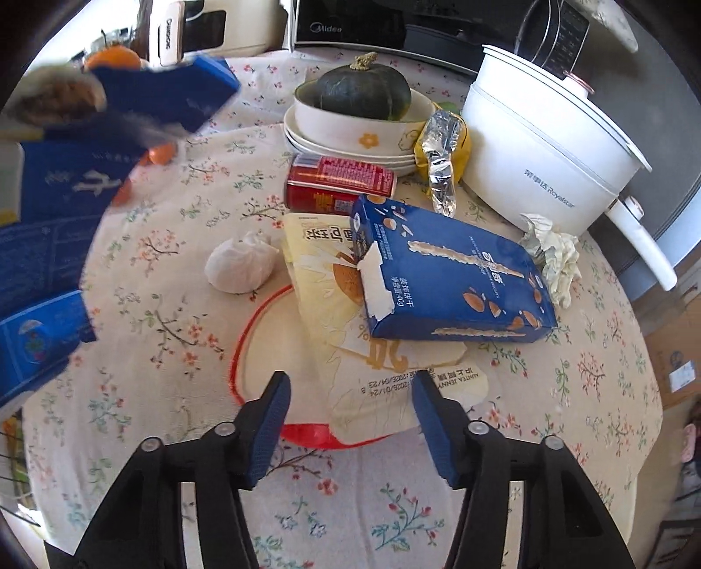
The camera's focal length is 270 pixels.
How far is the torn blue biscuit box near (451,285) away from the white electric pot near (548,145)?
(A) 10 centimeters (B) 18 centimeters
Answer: B
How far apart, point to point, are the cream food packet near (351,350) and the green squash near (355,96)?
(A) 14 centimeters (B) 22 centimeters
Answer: B
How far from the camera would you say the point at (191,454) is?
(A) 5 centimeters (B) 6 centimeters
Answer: B
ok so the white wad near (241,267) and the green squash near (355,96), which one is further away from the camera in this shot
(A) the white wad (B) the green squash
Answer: B
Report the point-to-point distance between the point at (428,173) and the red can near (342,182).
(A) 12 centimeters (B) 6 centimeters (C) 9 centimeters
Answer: C
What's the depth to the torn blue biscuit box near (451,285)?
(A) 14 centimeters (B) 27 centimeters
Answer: A
